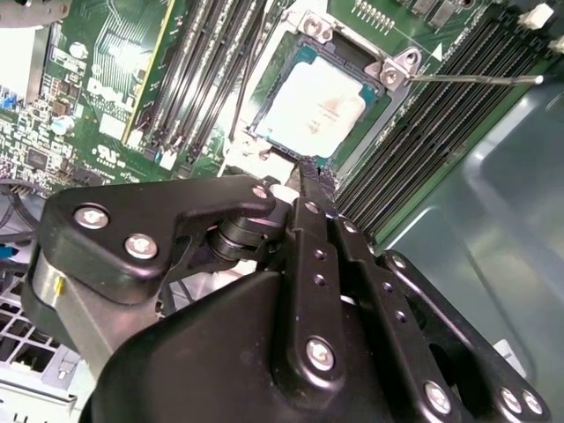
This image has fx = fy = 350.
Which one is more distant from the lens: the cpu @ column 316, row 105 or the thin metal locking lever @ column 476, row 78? cpu
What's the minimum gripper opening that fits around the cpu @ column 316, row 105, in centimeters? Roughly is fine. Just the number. 4
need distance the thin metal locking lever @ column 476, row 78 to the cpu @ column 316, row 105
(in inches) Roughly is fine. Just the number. 3
